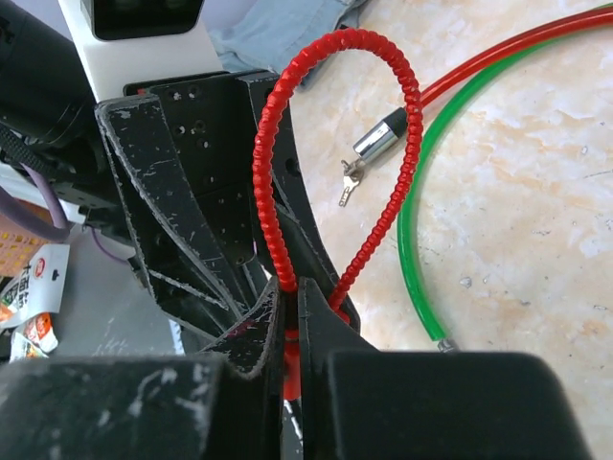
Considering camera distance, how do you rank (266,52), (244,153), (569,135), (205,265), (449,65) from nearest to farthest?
1. (205,265)
2. (244,153)
3. (569,135)
4. (449,65)
5. (266,52)

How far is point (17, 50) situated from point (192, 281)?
0.440ft

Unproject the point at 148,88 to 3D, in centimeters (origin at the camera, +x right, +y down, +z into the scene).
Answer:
(-6.2, -5.7, 14.6)

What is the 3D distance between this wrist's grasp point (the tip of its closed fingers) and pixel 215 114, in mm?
82

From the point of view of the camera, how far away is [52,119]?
0.19m

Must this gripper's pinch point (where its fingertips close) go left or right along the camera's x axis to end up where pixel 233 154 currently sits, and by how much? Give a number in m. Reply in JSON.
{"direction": "left", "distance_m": 0.031}

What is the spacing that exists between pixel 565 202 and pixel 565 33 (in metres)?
0.14

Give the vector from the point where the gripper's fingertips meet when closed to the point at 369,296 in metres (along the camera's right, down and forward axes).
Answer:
(0.061, 0.038, 0.193)

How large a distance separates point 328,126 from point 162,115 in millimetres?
319

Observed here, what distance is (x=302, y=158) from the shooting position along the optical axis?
0.45 metres

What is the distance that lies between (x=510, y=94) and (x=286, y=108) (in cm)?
24.7

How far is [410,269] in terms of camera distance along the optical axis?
1.032ft

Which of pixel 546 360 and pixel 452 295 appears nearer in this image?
pixel 546 360

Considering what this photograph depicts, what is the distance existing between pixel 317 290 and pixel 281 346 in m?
0.04

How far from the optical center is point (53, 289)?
67.1cm

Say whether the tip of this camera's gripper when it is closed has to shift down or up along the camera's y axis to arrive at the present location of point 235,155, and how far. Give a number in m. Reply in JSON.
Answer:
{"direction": "up", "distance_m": 0.057}

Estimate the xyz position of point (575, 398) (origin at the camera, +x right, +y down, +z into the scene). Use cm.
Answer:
(17.1, 10.5, 23.6)

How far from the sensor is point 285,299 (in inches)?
4.77

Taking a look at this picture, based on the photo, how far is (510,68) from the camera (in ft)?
1.08

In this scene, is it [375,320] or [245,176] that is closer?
[245,176]

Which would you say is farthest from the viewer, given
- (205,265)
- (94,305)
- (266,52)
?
(94,305)

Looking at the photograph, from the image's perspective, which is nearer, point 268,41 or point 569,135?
point 569,135

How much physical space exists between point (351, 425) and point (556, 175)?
12.49 inches

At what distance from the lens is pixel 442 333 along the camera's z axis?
287 mm

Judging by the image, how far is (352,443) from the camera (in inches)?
1.17

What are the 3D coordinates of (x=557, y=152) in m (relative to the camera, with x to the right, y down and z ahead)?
(0.193, -0.062, 0.285)

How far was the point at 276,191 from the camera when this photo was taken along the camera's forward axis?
6.63 inches
